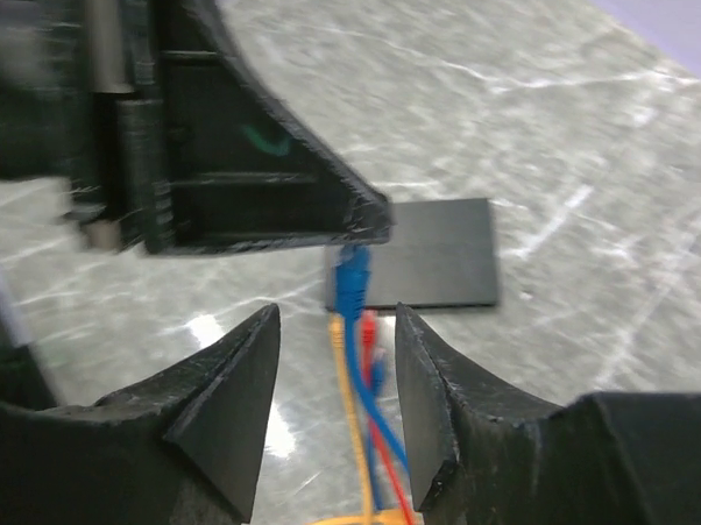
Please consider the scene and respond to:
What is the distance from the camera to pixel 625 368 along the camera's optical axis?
1.278 feet

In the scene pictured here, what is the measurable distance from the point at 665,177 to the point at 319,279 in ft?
1.137

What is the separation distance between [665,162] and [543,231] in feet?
0.456

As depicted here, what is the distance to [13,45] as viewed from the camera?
13.2cm

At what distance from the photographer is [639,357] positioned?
0.390 metres

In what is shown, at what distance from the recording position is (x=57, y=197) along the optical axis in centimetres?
52.2

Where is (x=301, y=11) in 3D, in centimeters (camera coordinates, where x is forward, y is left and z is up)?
(55.7, 6.1, 30.9)

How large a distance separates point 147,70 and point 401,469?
361 mm

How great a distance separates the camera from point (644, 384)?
1.260 feet

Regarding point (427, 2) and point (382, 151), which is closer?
point (382, 151)

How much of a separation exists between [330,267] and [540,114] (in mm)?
270

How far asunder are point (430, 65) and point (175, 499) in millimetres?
521

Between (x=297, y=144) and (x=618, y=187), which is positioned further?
(x=618, y=187)

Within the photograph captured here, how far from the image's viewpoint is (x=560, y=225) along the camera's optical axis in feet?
1.424

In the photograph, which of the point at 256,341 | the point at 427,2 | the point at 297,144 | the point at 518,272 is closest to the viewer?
the point at 256,341

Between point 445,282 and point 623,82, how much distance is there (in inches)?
11.52

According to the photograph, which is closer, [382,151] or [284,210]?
[284,210]

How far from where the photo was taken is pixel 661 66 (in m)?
0.470

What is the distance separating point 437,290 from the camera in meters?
0.407

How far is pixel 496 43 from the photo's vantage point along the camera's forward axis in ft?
1.656

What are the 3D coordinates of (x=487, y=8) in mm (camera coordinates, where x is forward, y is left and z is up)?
(521, -157, 292)

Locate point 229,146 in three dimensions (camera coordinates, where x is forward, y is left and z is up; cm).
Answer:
(15.5, 4.1, 3.9)

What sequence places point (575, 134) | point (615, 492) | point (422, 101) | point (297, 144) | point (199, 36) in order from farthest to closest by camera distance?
1. point (422, 101)
2. point (575, 134)
3. point (297, 144)
4. point (199, 36)
5. point (615, 492)
